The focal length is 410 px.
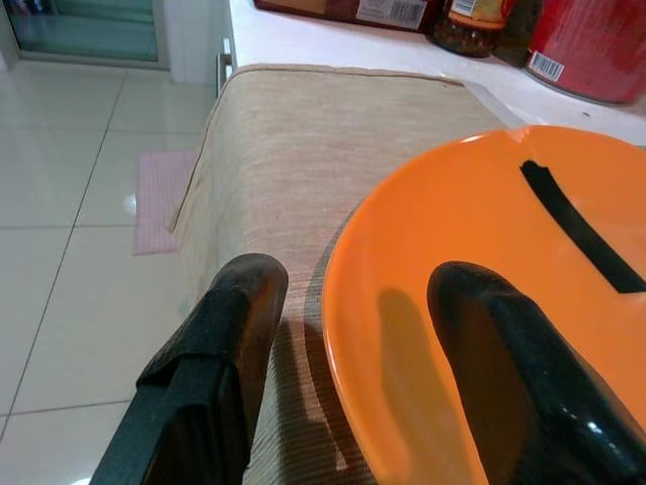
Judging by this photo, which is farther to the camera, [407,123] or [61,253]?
[61,253]

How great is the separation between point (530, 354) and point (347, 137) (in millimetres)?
172

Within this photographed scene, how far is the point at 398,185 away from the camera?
6.57 inches

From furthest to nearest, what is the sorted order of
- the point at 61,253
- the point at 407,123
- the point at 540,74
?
the point at 61,253 > the point at 540,74 > the point at 407,123

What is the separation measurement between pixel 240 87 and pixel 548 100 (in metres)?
0.247

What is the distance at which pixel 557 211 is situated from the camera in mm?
192

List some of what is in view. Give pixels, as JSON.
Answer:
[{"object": "plate", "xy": [525, 263]}]

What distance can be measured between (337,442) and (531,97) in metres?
0.322

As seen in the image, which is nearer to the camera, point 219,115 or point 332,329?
point 332,329

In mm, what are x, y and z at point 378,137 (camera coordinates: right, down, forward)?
(29, -58, 224)

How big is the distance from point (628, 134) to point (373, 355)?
303 millimetres

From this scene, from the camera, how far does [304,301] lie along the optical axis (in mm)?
133

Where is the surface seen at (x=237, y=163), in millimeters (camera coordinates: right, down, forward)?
(-43, -39, 199)

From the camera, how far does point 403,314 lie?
13.1cm

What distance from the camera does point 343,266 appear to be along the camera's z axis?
0.130 m

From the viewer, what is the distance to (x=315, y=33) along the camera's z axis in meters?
0.349

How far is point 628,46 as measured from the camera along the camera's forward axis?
0.309 m

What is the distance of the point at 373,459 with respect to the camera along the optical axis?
3.63 inches
